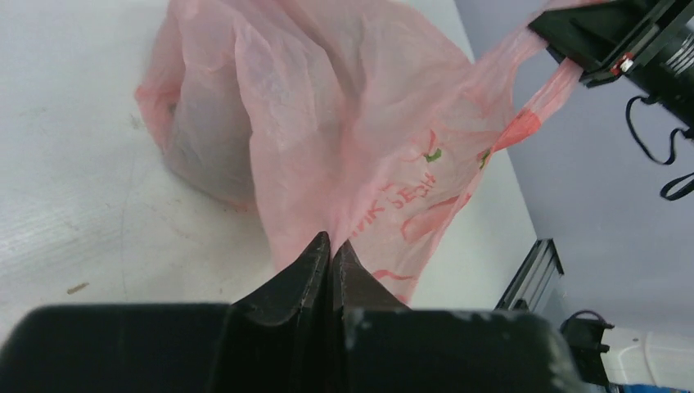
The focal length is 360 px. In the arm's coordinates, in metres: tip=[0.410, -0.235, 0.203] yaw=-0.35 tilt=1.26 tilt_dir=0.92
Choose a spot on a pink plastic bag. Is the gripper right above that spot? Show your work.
Pink plastic bag: at (344, 122)
Spot straight below the gripper: (183, 264)
Error right in the image ≈ 0.054 m
Error up in the image ≈ 0.094 m
Image right, in the arm's axes = (cos(yaw), sin(yaw)) = (cos(-0.35), sin(-0.35)) = (0.939, -0.343)
Image up, in the arm's axes = (-sin(yaw), cos(yaw)) = (0.343, 0.939)
Move = error right * image right + error up * image up = 0.054 * (0.939, -0.343) + 0.094 * (0.343, 0.939) = (0.083, 0.070) m
Goal = tip + move = (0.410, -0.235) + (0.083, 0.070) = (0.493, -0.165) m
Distance to move = sqrt(0.083^2 + 0.070^2) = 0.109 m
Lined up (within 0.02 m)? 0.109 >= 0.02, so no
